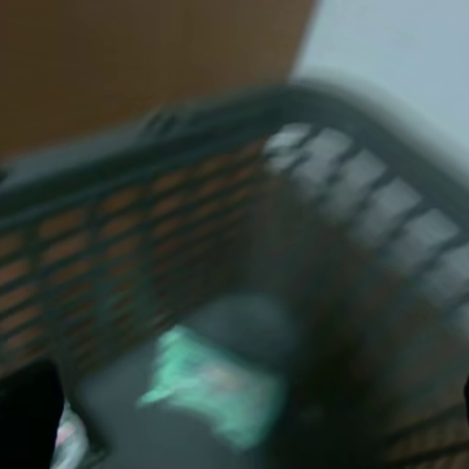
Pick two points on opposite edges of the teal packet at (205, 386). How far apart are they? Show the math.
Real size ~ 12.6 cm
Endpoints: (153, 363), (276, 418)
Size in pixels = sqrt((276 - 153)**2 + (418 - 363)**2) = 135 px
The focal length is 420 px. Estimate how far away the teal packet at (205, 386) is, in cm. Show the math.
Distance = focal length * real size / size in pixels = 420 * 12.6 / 135 = 39.2 cm
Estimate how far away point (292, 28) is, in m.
0.385
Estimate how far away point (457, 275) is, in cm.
29.8
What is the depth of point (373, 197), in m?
0.322
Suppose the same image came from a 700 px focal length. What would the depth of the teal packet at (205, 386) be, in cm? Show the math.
Distance = focal length * real size / size in pixels = 700 * 12.6 / 135 = 65.3 cm
